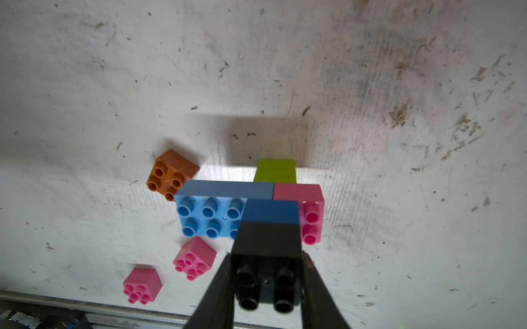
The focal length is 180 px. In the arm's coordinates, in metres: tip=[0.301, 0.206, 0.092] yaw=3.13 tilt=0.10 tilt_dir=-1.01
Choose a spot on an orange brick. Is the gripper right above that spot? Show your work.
Orange brick: at (173, 170)
Where the gripper would land: (269, 265)
Gap right in the picture ≈ -0.086 m
Gap up in the picture ≈ 0.016 m
Picture right, in the arm's axes = (cos(yaw), sin(yaw)) = (cos(3.13), sin(3.13)) = (-1.000, 0.012)
Picture up, in the arm's axes = (-sin(yaw), cos(yaw)) = (-0.012, -1.000)
Move = gap right × picture right + gap up × picture up = -0.086 × (-1.000, 0.012) + 0.016 × (-0.012, -1.000) = (0.086, -0.017) m
Goal = tip + move = (0.301, 0.206) + (0.086, -0.017) = (0.387, 0.189) m
Distance to move = √(0.086² + (-0.017)²) = 0.088 m
Lined up (within 0.02 m)? 0.088 ≥ 0.02, so no
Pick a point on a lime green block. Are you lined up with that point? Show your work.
Lime green block: at (275, 170)
Where the gripper would land: (269, 265)
Gap right in the picture ≈ 0.002 m
Gap up in the picture ≈ 0.020 m
Picture right, in the arm's axes = (cos(yaw), sin(yaw)) = (cos(3.13), sin(3.13)) = (-1.000, 0.012)
Picture up, in the arm's axes = (-sin(yaw), cos(yaw)) = (-0.012, -1.000)
Move = gap right × picture right + gap up × picture up = 0.002 × (-1.000, 0.012) + 0.020 × (-0.012, -1.000) = (-0.002, -0.020) m
Goal = tip + move = (0.301, 0.206) + (-0.002, -0.020) = (0.299, 0.186) m
Distance to move = √((-0.002)² + (-0.020)²) = 0.02010 m
Lined up (within 0.02 m)? 0.02010 ≥ 0.02, so no
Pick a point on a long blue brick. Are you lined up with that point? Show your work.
Long blue brick: at (209, 201)
Where the gripper would land: (269, 265)
Gap right in the picture ≈ -0.039 m
Gap up in the picture ≈ 0.017 m
Picture right, in the arm's axes = (cos(yaw), sin(yaw)) = (cos(3.13), sin(3.13)) = (-1.000, 0.012)
Picture up, in the arm's axes = (-sin(yaw), cos(yaw)) = (-0.012, -1.000)
Move = gap right × picture right + gap up × picture up = -0.039 × (-1.000, 0.012) + 0.017 × (-0.012, -1.000) = (0.039, -0.017) m
Goal = tip + move = (0.301, 0.206) + (0.039, -0.017) = (0.340, 0.189) m
Distance to move = √(0.039² + (-0.017)²) = 0.043 m
Lined up (within 0.02 m)? 0.043 ≥ 0.02, so no
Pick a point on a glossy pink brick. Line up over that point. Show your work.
Glossy pink brick: at (141, 284)
Where the gripper would land: (269, 265)
Gap right in the picture ≈ -0.156 m
Gap up in the picture ≈ -0.127 m
Picture right, in the arm's axes = (cos(yaw), sin(yaw)) = (cos(3.13), sin(3.13)) = (-1.000, 0.012)
Picture up, in the arm's axes = (-sin(yaw), cos(yaw)) = (-0.012, -1.000)
Move = gap right × picture right + gap up × picture up = -0.156 × (-1.000, 0.012) + (-0.127) × (-0.012, -1.000) = (0.158, 0.125) m
Goal = tip + move = (0.301, 0.206) + (0.158, 0.125) = (0.459, 0.331) m
Distance to move = √(0.158² + 0.125²) = 0.201 m
Lined up to begin with (within 0.02 m)? 0.201 ≥ 0.02, so no
